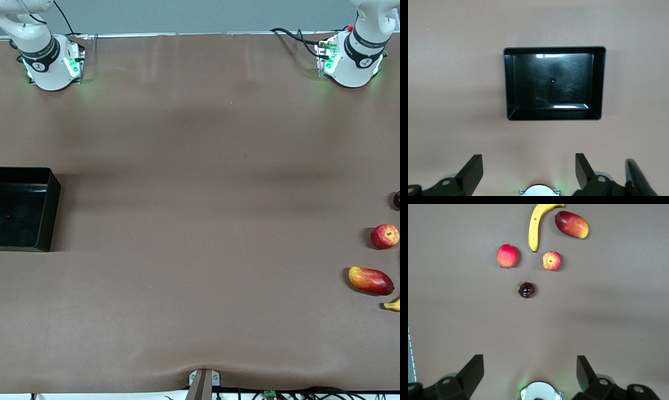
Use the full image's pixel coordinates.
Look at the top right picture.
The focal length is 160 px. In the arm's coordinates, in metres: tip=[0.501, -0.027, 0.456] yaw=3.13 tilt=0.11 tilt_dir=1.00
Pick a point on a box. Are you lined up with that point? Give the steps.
Box: pixel (508, 81)
Where the gripper would land: (542, 88)
Error right in the picture ≈ -0.117 m
Error up in the picture ≈ 0.037 m
Picture right, in the arm's axes = (cos(yaw), sin(yaw)) = (cos(3.13), sin(3.13)) = (-1.000, 0.012)
Picture up, in the arm's axes = (-sin(yaw), cos(yaw)) = (-0.012, -1.000)
Move = error right × picture right + error up × picture up = -0.117 × (-1.000, 0.012) + 0.037 × (-0.012, -1.000) = (0.117, -0.038) m
Goal = tip + move = (0.501, -0.027) + (0.117, -0.038) = (0.618, -0.065) m
Length of the move = √(0.117² + (-0.038)²) = 0.123 m
Lined up (within 0.02 m)? 0.123 ≥ 0.02, so no
